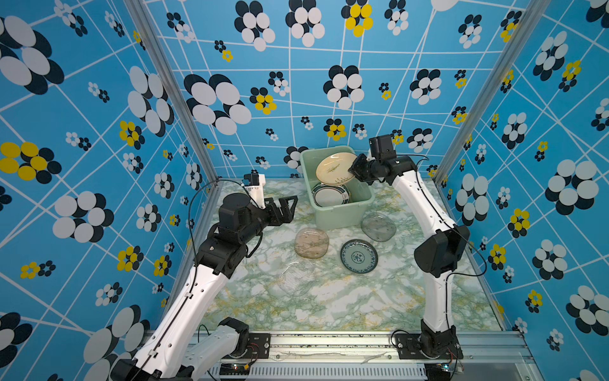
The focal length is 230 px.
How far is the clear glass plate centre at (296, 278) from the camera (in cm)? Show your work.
True span ~ 12.4 cm
Edges: (285, 290), (308, 267)
Span in the image = sqrt((308 - 285)**2 + (290 - 267)**2) = 33 px
Distance from the camera = focal length * true span / span in the image = 230 * 12.4 / 33 = 86.4 cm
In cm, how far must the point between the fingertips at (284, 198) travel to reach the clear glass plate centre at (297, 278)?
36.6
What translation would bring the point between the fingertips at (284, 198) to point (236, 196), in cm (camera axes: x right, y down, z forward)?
-8.7, -0.5, -17.7
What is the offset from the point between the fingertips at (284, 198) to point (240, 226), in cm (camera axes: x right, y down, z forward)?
-7.8, 6.2, -17.9
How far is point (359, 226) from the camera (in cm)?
102.9
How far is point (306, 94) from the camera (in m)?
0.933
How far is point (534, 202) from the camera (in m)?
0.730
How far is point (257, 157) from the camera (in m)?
1.166
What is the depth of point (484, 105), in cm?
91.3
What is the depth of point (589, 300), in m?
0.587
